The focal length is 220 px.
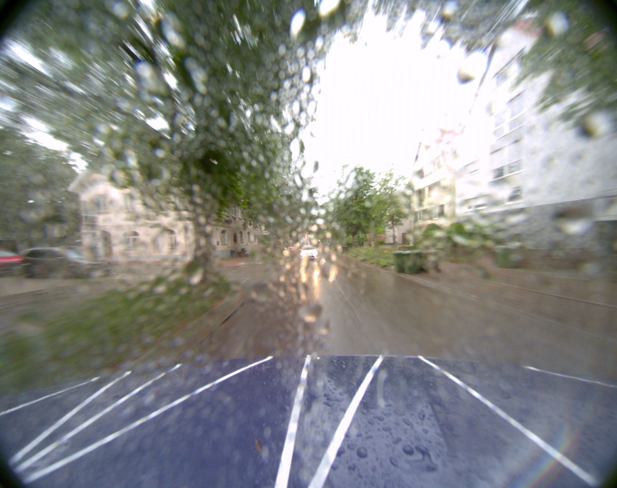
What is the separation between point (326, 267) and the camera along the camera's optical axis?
49.9ft

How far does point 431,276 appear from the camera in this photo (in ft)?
32.7

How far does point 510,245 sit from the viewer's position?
47.0 feet

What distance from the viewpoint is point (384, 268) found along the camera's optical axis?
12989mm

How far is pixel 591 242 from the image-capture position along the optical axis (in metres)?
10.0

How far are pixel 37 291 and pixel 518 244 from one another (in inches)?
986

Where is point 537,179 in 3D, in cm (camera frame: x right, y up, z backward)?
(1311, 383, -1247)

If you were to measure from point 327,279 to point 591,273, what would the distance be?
1178cm

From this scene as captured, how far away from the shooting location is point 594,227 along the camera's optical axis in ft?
32.6

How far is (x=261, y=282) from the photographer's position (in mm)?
10135

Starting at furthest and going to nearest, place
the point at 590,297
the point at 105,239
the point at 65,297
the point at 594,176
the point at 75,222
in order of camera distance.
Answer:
1. the point at 75,222
2. the point at 105,239
3. the point at 594,176
4. the point at 65,297
5. the point at 590,297

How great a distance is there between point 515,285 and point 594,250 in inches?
265

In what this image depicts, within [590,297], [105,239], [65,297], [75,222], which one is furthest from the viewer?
[75,222]

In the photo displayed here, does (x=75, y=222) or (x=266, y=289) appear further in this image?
(x=75, y=222)

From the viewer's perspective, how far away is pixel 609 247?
9864 millimetres

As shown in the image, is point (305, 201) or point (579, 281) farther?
point (305, 201)

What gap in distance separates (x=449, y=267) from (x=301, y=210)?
14.7 m

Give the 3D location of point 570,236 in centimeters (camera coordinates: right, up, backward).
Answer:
(1310, 47, -1090)

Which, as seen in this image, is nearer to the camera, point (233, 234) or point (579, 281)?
point (579, 281)

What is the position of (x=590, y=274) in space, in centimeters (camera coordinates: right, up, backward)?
(1238, -124, -954)

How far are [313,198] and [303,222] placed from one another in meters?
3.95

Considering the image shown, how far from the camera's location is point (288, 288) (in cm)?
827

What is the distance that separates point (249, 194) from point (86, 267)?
9419mm
